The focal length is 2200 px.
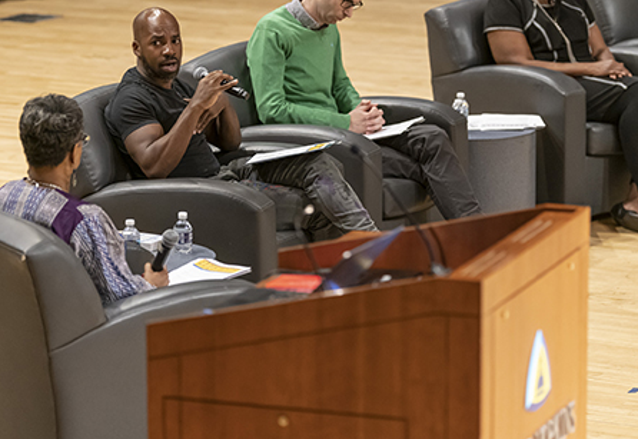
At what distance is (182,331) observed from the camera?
2.74 meters

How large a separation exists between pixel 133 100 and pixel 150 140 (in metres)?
0.12

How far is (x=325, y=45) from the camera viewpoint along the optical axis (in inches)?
289

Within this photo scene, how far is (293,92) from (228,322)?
4.66m

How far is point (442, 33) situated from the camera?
8.36 meters

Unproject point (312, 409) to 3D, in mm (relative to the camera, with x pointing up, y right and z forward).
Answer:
(-228, -8, 2643)

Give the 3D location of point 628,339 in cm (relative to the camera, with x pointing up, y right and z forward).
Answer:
(-35, 91, 645)

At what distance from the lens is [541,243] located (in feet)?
9.11

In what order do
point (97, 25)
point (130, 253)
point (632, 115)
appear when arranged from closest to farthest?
1. point (130, 253)
2. point (632, 115)
3. point (97, 25)

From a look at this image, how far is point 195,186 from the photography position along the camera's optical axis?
19.4ft

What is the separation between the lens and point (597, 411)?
5.59m

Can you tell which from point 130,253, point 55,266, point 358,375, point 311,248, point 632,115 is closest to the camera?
point 358,375

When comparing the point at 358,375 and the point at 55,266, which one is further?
the point at 55,266

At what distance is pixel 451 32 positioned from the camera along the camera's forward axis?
27.4 ft

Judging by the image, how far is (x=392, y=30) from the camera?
591 inches

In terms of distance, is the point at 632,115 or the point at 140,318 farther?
the point at 632,115

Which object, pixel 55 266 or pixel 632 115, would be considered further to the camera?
pixel 632 115

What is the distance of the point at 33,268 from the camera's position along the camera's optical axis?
420 cm

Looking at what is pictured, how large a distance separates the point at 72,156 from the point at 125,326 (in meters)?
0.42

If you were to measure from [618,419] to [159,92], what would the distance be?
1.61 metres

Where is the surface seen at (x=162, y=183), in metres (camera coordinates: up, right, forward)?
(0.10, -0.42, 5.96)

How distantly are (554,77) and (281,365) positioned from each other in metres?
5.55

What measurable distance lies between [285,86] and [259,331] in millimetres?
4658
